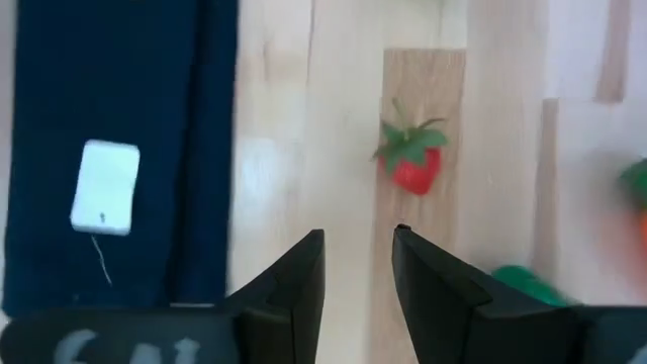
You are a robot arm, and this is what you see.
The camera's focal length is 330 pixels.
**Question:** Tell me the distance from the camera to the spot at column 266, row 215. I need it in millimetres. Just the number.
**Answer:** 194

**Question:** What's the camera depth reading for the spot at column 246, row 145? I need it in millimetres. Just the number.
**Answer:** 194

**Question:** camera to the spot at column 277, row 112 distance pls
I need it in millimetres. Just the number.
**Answer:** 193

**Question:** How far is the spot at column 410, row 99 away from the spot at column 92, row 82? I need it in millimetres. Just the number.
**Answer:** 185

**Question:** Where along the depth axis is the spot at column 92, row 82, counting from the camera? I need it in millimetres. Just the number.
**Answer:** 189

